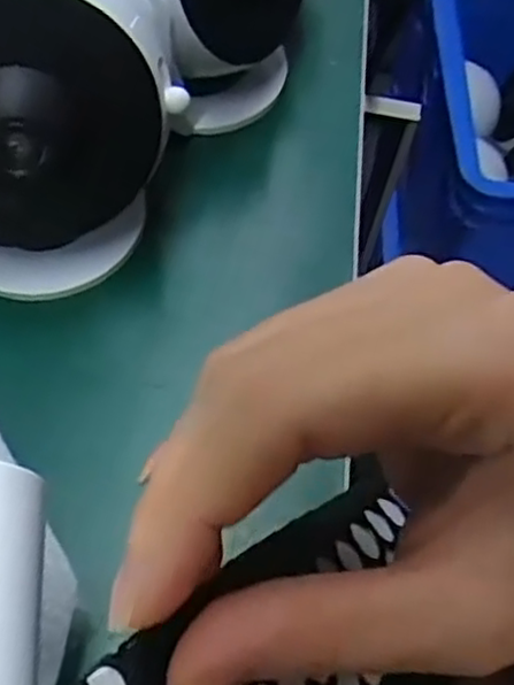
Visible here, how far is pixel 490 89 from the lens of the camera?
0.919m

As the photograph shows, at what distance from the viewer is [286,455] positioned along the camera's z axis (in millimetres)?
116

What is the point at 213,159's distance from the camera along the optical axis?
0.353m

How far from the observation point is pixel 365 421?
0.117 meters

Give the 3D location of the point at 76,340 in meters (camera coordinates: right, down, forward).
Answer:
(-0.072, -0.001, 0.306)

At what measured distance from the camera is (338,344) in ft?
0.420

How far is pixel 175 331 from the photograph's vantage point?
0.319m

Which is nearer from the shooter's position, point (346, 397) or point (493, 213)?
point (346, 397)

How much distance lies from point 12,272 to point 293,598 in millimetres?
220

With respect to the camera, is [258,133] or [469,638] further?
[258,133]

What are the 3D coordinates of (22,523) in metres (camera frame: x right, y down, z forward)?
(-0.047, 0.036, 0.155)

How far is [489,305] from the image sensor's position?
0.404 feet

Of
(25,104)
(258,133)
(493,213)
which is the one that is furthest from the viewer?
(493,213)

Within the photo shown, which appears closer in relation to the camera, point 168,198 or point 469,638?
point 469,638

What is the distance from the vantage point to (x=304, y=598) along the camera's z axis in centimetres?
12.4

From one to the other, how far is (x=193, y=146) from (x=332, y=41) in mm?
109

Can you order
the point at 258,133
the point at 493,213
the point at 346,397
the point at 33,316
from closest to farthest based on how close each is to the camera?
the point at 346,397 < the point at 33,316 < the point at 258,133 < the point at 493,213

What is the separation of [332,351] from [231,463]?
25 mm

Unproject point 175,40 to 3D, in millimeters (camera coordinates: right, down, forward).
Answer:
(-32, -118, 294)

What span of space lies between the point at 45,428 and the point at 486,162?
0.698m

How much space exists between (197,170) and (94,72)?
10.7 centimetres

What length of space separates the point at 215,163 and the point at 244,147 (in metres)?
0.020

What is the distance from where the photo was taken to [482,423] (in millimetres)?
118
